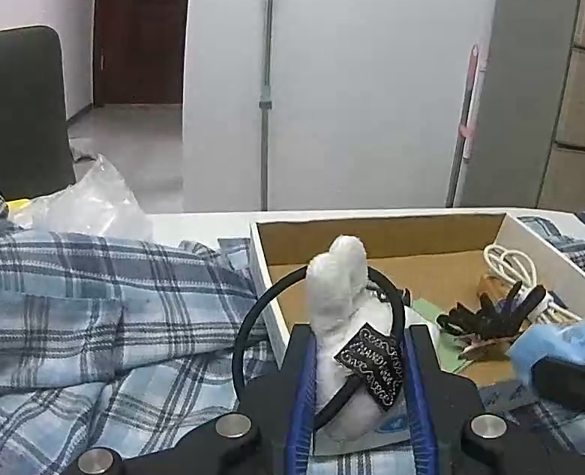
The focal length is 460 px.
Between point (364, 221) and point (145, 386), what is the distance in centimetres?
21.3

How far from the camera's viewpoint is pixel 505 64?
1.210 meters

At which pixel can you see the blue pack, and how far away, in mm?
(573, 342), 158 mm

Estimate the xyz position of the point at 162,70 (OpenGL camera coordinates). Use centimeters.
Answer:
(-116.3, 142.4, -370.9)

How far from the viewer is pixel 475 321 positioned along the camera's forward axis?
0.274 meters

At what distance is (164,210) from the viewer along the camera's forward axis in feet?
7.203

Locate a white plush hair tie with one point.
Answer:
[341, 304]

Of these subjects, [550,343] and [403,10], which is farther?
[403,10]

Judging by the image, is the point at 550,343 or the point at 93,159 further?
the point at 93,159

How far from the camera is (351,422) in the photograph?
11.6cm

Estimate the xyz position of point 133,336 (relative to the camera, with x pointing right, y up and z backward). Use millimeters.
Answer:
(-95, -58, -258)

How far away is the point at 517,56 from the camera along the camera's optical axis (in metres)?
1.143

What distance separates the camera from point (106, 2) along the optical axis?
11.134 ft

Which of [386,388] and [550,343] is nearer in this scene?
[386,388]

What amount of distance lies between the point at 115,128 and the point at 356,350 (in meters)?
3.574

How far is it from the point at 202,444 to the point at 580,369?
14.0 cm

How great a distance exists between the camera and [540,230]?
476mm

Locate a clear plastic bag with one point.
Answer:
(89, 207)

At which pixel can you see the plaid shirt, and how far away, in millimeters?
[8, 351], 217 millimeters

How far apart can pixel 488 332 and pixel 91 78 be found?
4174mm

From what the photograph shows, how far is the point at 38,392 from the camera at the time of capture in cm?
21.9
